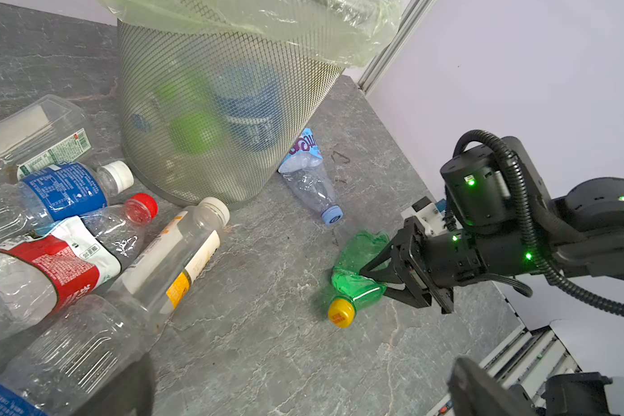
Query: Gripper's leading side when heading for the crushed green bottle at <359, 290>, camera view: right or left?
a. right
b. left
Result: a
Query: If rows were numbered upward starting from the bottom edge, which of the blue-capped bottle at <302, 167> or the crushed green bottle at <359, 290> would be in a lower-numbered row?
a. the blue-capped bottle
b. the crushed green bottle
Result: b
